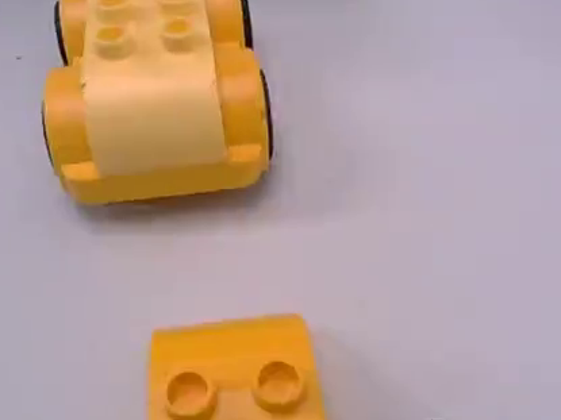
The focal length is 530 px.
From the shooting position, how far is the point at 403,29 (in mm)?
216

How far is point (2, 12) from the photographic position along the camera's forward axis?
0.223 m

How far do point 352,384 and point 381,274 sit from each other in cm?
3.2

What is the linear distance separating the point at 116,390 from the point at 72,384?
11mm

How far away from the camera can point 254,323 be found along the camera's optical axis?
0.334ft

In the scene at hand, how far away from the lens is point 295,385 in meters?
0.092

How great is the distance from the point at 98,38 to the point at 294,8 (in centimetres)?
11.3

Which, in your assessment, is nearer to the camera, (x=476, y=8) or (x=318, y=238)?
(x=318, y=238)

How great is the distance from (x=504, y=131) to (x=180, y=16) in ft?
0.353

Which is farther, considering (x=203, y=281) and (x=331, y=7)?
(x=331, y=7)

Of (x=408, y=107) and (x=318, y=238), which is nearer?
(x=318, y=238)

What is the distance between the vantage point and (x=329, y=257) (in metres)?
0.142

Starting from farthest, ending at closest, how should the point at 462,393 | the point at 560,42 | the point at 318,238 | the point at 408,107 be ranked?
1. the point at 560,42
2. the point at 408,107
3. the point at 318,238
4. the point at 462,393

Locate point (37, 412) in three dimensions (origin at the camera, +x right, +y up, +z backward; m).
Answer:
(-0.054, -0.045, -0.112)

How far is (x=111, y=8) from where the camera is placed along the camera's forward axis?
0.140m

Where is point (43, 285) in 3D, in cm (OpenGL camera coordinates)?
(-6.2, -2.0, -13.4)

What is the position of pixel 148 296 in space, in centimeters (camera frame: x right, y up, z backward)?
(-3.4, -2.2, -13.3)

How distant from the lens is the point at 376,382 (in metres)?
0.119

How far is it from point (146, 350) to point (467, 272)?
0.084 m

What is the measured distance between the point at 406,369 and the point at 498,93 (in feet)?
0.372

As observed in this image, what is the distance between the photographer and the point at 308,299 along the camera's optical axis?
133mm

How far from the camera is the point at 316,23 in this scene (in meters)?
0.218

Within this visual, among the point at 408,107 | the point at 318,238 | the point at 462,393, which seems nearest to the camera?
the point at 462,393
